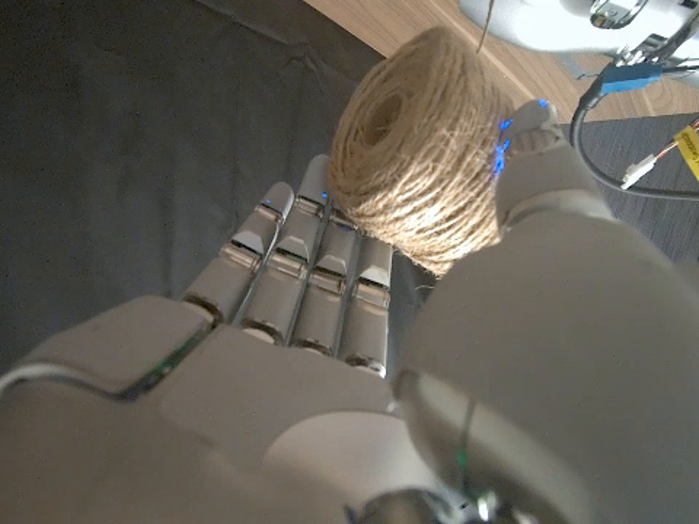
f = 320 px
### How far away does the spot at (676, 22) sit from the point where this was shot? Roughly is fine.
Estimated at 18 centimeters.

### From where this photo was taken, how far away is the spot at (107, 150)? Roughly is fine.
The camera is 42 centimeters from the spot at (107, 150).

### Depth of the spot at (44, 72) from the viewer? Roughly is fine.
About 37 centimeters from the camera.

### Is the spot at (565, 360) farther from the camera than the spot at (587, 117), or is it the other way around?
The spot at (587, 117) is more distant.

